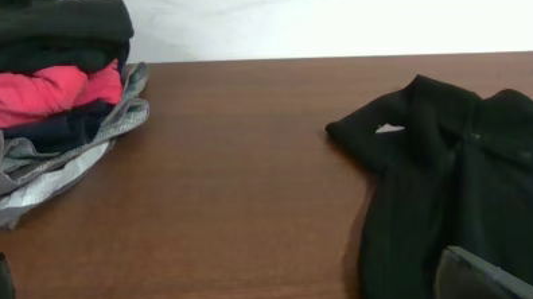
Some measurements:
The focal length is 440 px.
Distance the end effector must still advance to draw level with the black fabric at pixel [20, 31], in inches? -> 11.6 in
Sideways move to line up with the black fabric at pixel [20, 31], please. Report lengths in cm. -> left: 17.6 cm
